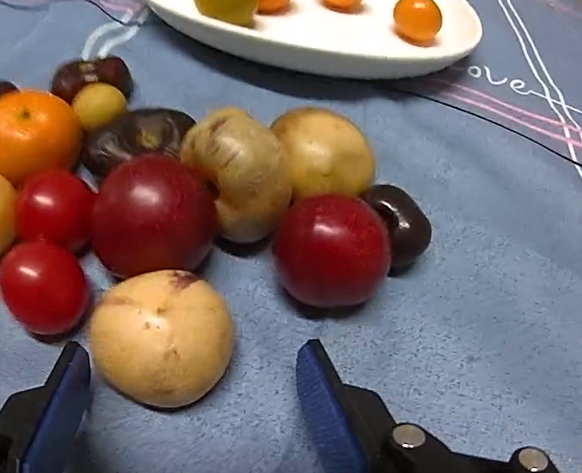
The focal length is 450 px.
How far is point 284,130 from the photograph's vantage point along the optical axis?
16.6cm

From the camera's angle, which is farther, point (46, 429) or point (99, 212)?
point (99, 212)

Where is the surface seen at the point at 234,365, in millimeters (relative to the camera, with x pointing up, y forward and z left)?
(-40, 133, 17)

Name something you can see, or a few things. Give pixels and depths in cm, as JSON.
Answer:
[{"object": "tan fruit", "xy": [162, 339], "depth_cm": 10.7}]

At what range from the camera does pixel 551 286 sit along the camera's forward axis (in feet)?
0.578

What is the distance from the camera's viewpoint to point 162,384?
10.7 centimetres

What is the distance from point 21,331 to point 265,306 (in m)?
0.083

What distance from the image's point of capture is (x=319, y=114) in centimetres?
17.0

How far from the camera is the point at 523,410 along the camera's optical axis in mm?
138

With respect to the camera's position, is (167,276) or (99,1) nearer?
(167,276)

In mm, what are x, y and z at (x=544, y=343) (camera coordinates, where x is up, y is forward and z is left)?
(-42, 157, -106)

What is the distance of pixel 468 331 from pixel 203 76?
0.180 m

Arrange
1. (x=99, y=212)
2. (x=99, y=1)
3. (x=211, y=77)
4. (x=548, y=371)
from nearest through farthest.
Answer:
(x=99, y=212), (x=548, y=371), (x=211, y=77), (x=99, y=1)

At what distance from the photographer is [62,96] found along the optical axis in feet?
0.598

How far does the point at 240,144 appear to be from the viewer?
0.451 feet

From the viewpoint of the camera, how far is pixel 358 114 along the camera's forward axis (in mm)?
226

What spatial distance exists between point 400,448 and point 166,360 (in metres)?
0.061
